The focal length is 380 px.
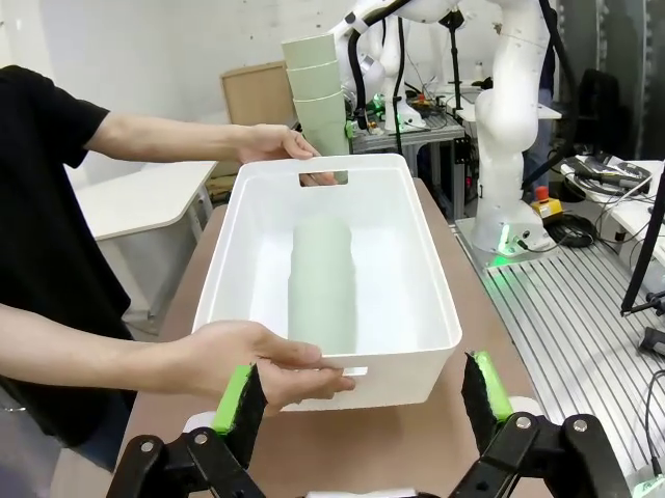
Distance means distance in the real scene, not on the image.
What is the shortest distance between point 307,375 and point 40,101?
59.5cm

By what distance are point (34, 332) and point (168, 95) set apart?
9.910 ft

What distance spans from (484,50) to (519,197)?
8.508ft

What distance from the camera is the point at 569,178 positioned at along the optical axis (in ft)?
3.329

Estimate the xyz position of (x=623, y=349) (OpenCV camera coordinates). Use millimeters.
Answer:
(599, 190, 605)

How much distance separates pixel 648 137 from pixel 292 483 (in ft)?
11.252

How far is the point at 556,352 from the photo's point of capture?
2.119 ft

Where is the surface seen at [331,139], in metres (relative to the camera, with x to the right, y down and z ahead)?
(-0.006, -0.195, 0.600)

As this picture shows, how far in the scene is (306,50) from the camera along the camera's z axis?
50.8cm

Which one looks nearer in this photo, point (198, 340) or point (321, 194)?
point (198, 340)

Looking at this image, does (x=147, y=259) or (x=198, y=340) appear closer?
(x=198, y=340)

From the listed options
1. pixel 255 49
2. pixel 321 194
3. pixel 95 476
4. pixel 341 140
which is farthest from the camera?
pixel 255 49

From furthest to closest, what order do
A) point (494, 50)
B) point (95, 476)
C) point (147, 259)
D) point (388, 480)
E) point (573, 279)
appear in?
point (494, 50)
point (147, 259)
point (95, 476)
point (573, 279)
point (388, 480)

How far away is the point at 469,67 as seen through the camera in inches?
107.86

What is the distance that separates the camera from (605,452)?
0.069m

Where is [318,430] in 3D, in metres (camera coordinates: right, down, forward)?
(-0.022, 0.226, 0.459)

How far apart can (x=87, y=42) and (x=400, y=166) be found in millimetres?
2071

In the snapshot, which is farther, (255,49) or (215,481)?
(255,49)

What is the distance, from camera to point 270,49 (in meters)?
3.086

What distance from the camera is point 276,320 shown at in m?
0.435

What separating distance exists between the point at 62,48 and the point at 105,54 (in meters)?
0.444

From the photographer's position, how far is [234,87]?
2.066 metres

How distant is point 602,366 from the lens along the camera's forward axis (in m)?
0.589
